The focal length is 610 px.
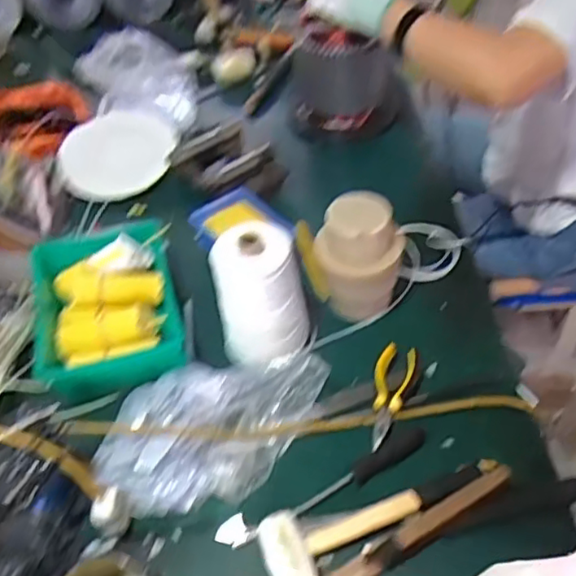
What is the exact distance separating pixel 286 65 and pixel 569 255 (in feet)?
2.23

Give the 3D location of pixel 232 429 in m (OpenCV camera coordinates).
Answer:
(-0.066, 0.169, 0.720)

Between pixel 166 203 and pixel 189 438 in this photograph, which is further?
pixel 166 203

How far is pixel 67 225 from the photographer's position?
1100mm

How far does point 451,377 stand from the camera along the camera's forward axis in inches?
30.52

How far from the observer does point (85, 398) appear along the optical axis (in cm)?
80.0

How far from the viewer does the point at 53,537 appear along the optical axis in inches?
21.57

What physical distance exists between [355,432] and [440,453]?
10.7 centimetres

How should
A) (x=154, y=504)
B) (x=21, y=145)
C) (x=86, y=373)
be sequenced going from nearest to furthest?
(x=154, y=504) < (x=86, y=373) < (x=21, y=145)

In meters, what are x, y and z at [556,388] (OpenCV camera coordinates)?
(0.533, 0.198, 1.152)

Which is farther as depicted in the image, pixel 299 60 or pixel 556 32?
pixel 299 60

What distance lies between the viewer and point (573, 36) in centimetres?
92.2

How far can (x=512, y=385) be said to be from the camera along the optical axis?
76.8 cm

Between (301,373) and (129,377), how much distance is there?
23.2 centimetres

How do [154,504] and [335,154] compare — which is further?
[335,154]

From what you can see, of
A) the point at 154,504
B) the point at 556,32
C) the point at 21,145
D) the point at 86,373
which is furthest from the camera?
the point at 21,145

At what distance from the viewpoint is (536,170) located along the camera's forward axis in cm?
118.6

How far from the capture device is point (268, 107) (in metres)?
1.35

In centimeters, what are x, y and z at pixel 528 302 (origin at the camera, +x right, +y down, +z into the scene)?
(54.2, 3.3, 134.3)

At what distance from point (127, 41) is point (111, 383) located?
0.72m

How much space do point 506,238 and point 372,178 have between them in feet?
1.02

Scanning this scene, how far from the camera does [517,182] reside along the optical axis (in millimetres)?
1256

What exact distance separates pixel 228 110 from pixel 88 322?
1.967ft
